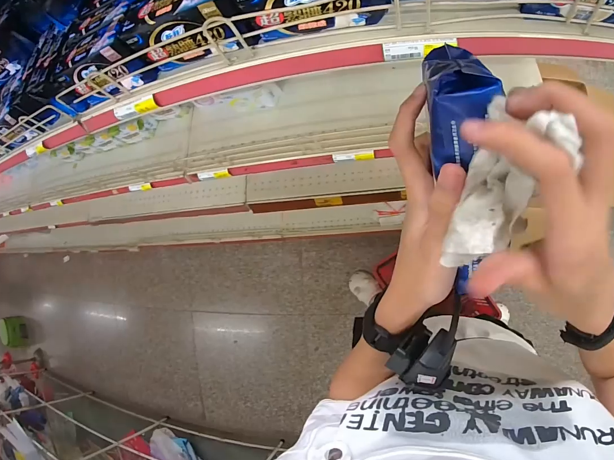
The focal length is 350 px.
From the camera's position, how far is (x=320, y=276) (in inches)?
57.11

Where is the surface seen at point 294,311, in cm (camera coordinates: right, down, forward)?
(-6.0, 35.3, 148.1)

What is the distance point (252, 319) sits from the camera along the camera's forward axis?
1.503 meters

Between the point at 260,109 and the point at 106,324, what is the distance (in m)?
1.613

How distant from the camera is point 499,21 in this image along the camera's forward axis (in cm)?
27.4

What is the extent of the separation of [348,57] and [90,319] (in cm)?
202.2

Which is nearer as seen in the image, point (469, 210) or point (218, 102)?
point (469, 210)

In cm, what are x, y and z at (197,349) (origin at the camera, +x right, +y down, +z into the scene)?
(-53.7, 56.6, 152.0)

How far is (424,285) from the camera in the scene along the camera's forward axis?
0.213 m

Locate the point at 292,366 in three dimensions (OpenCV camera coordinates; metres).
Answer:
(-0.083, 0.611, 1.467)

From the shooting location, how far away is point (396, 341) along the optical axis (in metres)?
0.251

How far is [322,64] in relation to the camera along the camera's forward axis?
339mm

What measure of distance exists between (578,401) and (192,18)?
20.01 inches

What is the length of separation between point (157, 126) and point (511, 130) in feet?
2.710

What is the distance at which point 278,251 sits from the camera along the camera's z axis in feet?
4.933

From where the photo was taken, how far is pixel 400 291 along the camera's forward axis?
0.228 metres

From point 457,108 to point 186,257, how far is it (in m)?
1.564

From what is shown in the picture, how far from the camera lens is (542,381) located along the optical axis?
246 mm

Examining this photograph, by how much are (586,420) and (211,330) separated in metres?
1.514
